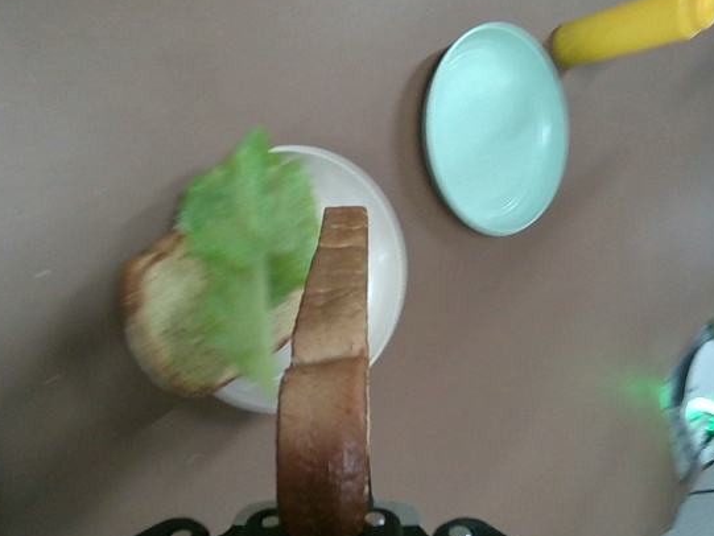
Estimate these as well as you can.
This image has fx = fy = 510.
Please tell me the depth of the spot at pixel 471,343 as seen from the camera.

Roughly 0.533 metres.

The spot at pixel 269,77 to the spot at pixel 580,453, how far?

0.605 metres

Which of the spot at pixel 260,285 and the spot at pixel 580,453 is at the front, depth-wise?

The spot at pixel 260,285 is nearer.

I want the one farther from the camera, the spot at pixel 506,309 or the spot at pixel 91,499.

That's the spot at pixel 506,309.

For the spot at pixel 269,77 and the spot at pixel 496,334, whose distance to the camera is larger?

It would be the spot at pixel 496,334.

how far is it the spot at pixel 496,334 to the spot at pixel 91,499

~0.404 metres

